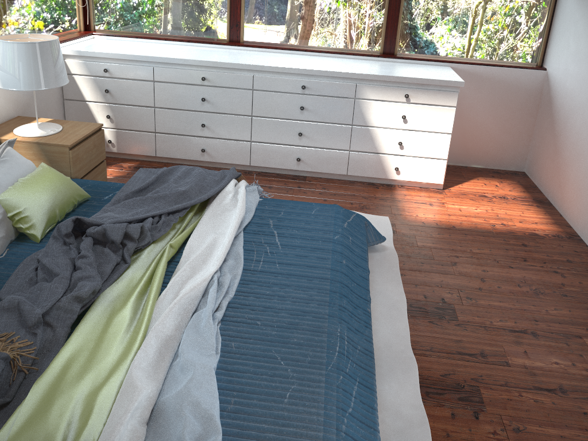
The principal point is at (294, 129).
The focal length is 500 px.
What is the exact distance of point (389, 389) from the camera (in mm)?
2016

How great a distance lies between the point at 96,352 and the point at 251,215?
1.16 meters

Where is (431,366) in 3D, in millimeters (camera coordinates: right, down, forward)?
(598, 1031, 2179)

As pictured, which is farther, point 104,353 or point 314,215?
point 314,215

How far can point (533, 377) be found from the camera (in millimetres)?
2157

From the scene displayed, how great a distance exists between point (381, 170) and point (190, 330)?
2.41 m

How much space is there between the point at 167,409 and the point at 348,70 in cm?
273

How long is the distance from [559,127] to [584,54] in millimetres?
586

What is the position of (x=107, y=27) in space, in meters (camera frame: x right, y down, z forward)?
(-1.69, -0.92, 4.53)

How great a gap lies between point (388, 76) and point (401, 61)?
613 mm

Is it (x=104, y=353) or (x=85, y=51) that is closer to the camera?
(x=104, y=353)

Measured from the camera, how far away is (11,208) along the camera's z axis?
2.35 m

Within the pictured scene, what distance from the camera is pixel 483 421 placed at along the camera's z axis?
193 cm

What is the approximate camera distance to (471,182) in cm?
412

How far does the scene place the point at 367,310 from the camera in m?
2.17

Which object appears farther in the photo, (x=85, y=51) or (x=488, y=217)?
(x=85, y=51)

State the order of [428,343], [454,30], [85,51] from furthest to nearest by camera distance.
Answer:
1. [454,30]
2. [85,51]
3. [428,343]

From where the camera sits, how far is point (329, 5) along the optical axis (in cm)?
427

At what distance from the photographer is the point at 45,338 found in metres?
1.70

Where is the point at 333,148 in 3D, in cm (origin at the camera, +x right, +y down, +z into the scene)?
(31, 15, 391)

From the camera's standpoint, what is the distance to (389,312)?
2.49 meters

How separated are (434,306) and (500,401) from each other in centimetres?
59

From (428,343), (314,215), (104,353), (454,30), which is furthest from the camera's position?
(454,30)
